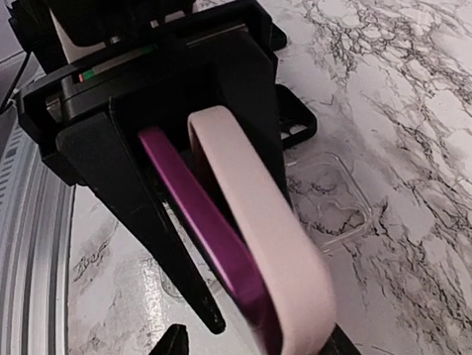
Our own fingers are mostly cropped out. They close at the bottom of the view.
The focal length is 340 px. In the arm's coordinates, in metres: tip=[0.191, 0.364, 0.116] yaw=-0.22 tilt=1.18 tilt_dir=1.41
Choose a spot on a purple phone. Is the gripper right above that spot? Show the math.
Purple phone: pixel (225, 251)
Where the gripper would land: (252, 340)
Offset right in the picture ≈ -0.002 m
Offset up in the picture ≈ 0.012 m
Picture right, in the arm's axes = (cos(yaw), sin(yaw)) = (cos(-0.22), sin(-0.22)) = (0.976, -0.218)
Picture up, in the arm's axes = (-sin(yaw), cos(yaw)) = (0.218, 0.976)
Move = offset right × picture right + offset up × picture up = -0.002 × (0.976, -0.218) + 0.012 × (0.218, 0.976) = (0.001, 0.012) m
Target = tip + move = (0.191, 0.364) + (0.001, 0.012) = (0.192, 0.376) m
Distance to move = √(0.001² + 0.012²) = 0.012 m
Lined up (within 0.02 m)? 0.012 < 0.02, so yes
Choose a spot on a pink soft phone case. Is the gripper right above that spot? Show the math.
Pink soft phone case: pixel (293, 269)
Where the gripper would land: (252, 340)
Offset right in the picture ≈ 0.013 m
Offset up in the picture ≈ 0.006 m
Picture right, in the arm's axes = (cos(yaw), sin(yaw)) = (cos(-0.22), sin(-0.22)) = (0.976, -0.218)
Picture up, in the arm's axes = (-sin(yaw), cos(yaw)) = (0.218, 0.976)
Move = offset right × picture right + offset up × picture up = 0.013 × (0.976, -0.218) + 0.006 × (0.218, 0.976) = (0.014, 0.003) m
Target = tip + move = (0.191, 0.364) + (0.014, 0.003) = (0.205, 0.367) m
Distance to move = √(0.014² + 0.003²) = 0.014 m
Lined up (within 0.02 m)? 0.014 < 0.02, so yes
